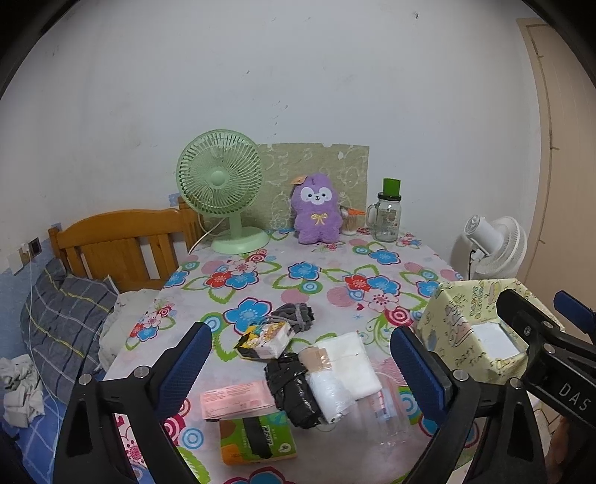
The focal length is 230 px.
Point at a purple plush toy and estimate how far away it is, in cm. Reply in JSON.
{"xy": [316, 210], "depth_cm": 62.5}
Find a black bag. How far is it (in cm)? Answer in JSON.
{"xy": [292, 387], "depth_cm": 22.1}
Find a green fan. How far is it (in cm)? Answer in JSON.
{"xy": [219, 186], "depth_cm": 47.2}
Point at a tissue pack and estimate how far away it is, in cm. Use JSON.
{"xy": [266, 340], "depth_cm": 26.6}
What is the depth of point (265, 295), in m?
0.428
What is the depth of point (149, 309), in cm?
37.2
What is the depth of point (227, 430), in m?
0.175
